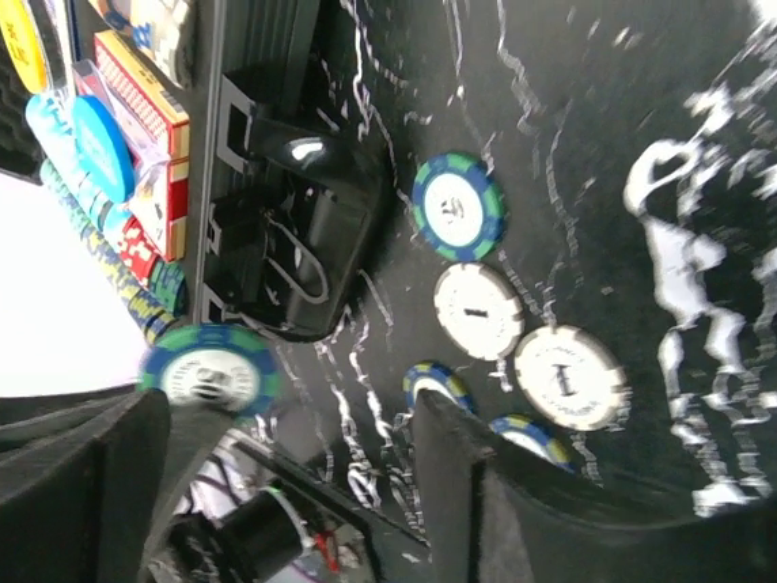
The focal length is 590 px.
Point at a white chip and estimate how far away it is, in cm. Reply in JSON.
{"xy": [476, 299], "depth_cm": 22.4}
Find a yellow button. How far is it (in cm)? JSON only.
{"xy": [27, 48], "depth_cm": 30.1}
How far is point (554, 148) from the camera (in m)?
0.17
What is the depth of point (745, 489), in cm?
17.2
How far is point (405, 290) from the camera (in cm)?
25.9
